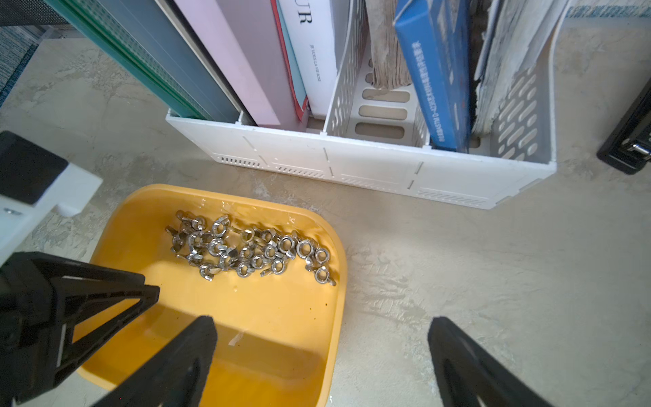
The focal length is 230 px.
[request] How far is point (72, 359) from point (505, 165), in inches? Tell me briefly.
[reply] approx 12.5 in
[request] Using depth, how far is point (254, 124) from point (81, 183), in inches? Tell me briefly.
[reply] It comes to 5.3 in.
[request] Please estimate how far point (341, 295) lies from point (367, 225). In inches, please. Tell me briefly.
[reply] roughly 3.6 in
[request] Where along the depth axis is point (469, 268), counting from the camera, in inches? Tell me briefly.
[reply] It's about 8.9 in away.
[request] So how far away from us is point (341, 295) in this picture, in inches? Tell me briefly.
[reply] Depth: 7.0 in.
